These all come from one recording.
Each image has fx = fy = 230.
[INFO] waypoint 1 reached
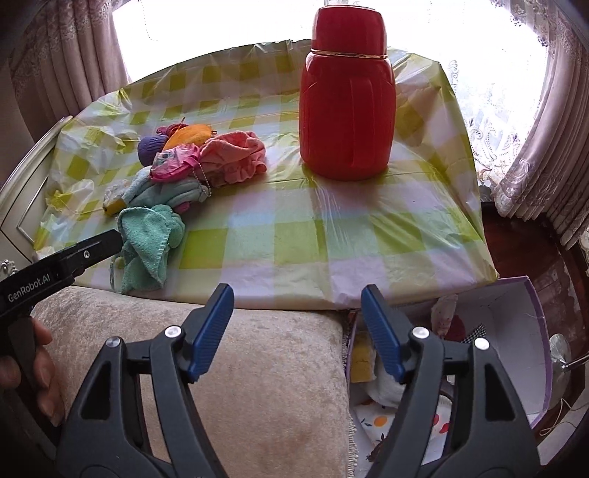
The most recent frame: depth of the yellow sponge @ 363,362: 21.2 centimeters
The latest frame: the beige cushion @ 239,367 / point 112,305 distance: 13.7 centimeters
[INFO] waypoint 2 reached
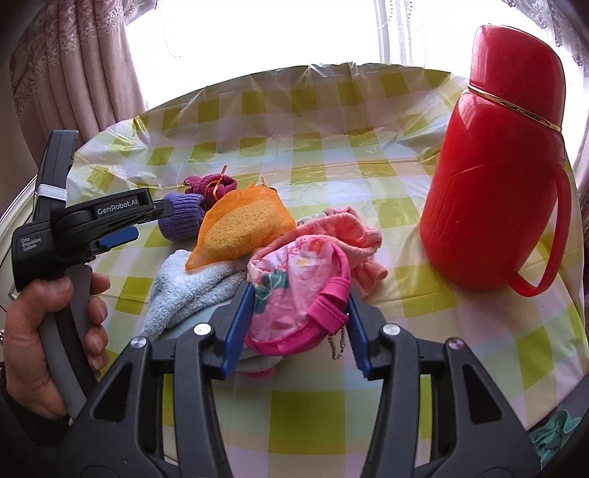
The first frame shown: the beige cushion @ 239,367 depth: 12.4 centimeters
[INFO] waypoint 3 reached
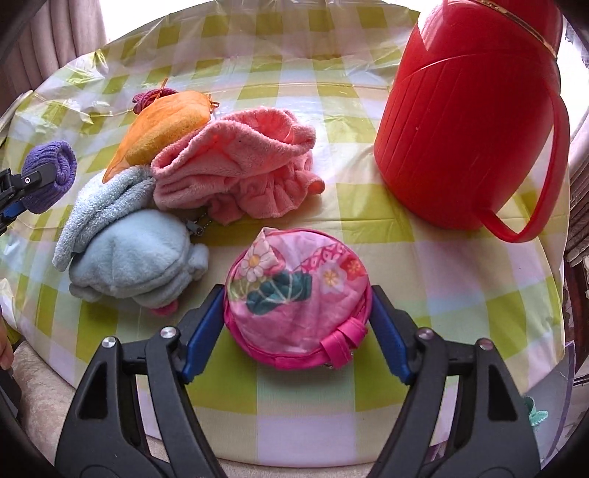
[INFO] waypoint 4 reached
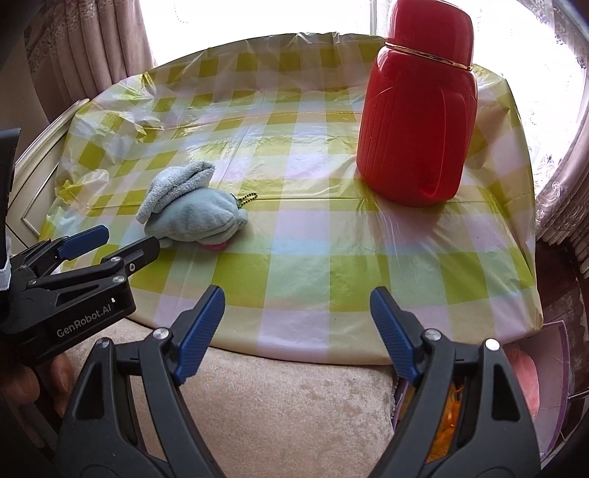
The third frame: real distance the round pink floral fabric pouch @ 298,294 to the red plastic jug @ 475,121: 13.2 centimeters
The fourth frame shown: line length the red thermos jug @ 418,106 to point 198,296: 26.7 centimeters
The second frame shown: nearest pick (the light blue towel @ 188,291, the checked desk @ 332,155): the light blue towel
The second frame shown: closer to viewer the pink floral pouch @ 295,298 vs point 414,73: the pink floral pouch @ 295,298
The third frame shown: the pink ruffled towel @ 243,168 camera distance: 12.6 centimeters
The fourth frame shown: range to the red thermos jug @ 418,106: 15.7 centimeters
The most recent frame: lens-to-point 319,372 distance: 14.9 centimeters
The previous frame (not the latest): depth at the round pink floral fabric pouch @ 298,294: 9.8 centimeters
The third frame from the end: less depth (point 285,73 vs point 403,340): point 403,340
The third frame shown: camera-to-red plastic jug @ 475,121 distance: 8.5 centimeters
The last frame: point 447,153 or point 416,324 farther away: point 447,153
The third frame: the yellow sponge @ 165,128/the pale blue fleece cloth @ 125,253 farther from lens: the yellow sponge
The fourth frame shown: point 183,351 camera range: 6.5 centimeters
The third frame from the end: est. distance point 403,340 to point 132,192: 18.5 centimeters
